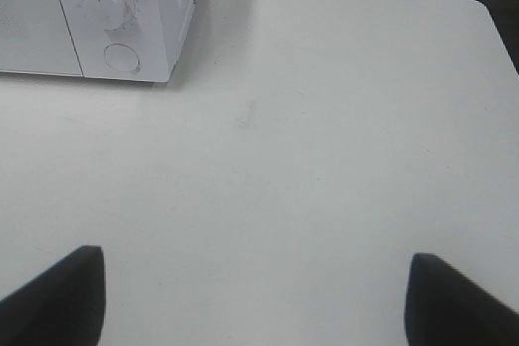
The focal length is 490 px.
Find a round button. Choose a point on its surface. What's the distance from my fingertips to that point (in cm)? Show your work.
Where the fingertips would meet: at (262, 284), depth ≈ 12.0 cm
Round button: at (122, 59), depth ≈ 50.9 cm
Ahead = object depth − fingertip depth = 50.9 − 12.0 = 38.9 cm
Right of the fingertips ≈ -14.4 cm
Down from the fingertips ≈ -13.0 cm
Distance = √(ahead² + right² + down²) = √(38.9² + (-14.4)² + (-13.0)²) = 43.5 cm
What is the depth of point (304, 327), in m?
0.359
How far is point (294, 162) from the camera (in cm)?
47.0
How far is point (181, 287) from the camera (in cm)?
38.1
